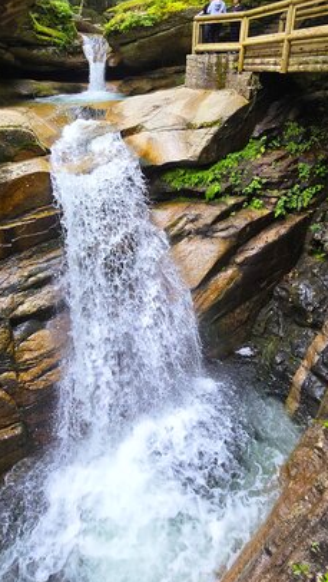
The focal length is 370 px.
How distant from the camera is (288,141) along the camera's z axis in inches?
307

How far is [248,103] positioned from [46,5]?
812 centimetres

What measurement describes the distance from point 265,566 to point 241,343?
13.5ft

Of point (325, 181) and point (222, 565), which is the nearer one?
point (222, 565)

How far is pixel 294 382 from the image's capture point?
6.65 metres

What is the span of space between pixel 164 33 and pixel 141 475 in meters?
11.4

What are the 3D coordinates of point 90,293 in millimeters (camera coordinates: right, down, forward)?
(-1302, 8, 6521)

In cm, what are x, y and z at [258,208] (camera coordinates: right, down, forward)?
(189, -168, 734)

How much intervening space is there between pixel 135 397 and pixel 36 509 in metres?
2.00

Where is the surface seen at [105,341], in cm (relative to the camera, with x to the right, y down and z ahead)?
(-102, 83, 643)

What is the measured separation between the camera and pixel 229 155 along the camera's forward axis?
304 inches

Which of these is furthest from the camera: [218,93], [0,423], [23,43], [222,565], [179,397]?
[23,43]

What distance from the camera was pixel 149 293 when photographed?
22.2 ft

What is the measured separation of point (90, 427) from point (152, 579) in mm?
2053

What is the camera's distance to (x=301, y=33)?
240 inches

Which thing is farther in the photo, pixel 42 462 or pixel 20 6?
pixel 20 6

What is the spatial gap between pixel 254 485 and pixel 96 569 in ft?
7.24

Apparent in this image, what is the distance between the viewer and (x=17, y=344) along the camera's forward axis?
572 cm

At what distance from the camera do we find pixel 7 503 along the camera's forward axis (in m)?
5.29

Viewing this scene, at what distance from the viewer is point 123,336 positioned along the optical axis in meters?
6.55

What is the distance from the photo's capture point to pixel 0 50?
9.73 metres

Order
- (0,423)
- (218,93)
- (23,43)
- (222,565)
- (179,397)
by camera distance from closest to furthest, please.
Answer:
1. (222,565)
2. (0,423)
3. (179,397)
4. (218,93)
5. (23,43)

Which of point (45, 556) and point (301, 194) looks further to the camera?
point (301, 194)
